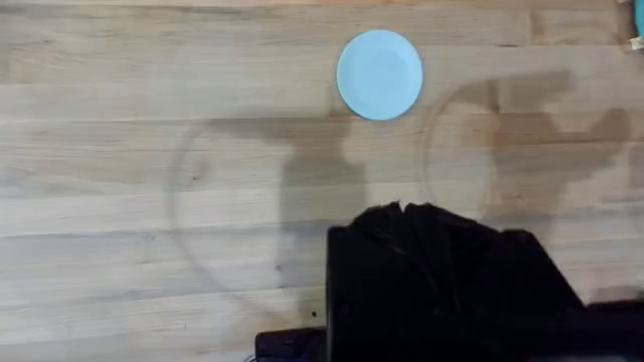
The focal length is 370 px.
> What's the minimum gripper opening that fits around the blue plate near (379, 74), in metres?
around 0.116 metres
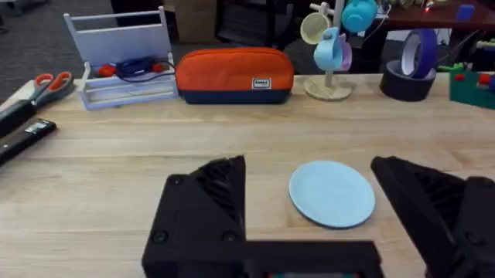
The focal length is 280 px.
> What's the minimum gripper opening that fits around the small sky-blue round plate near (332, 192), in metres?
around 0.116 metres
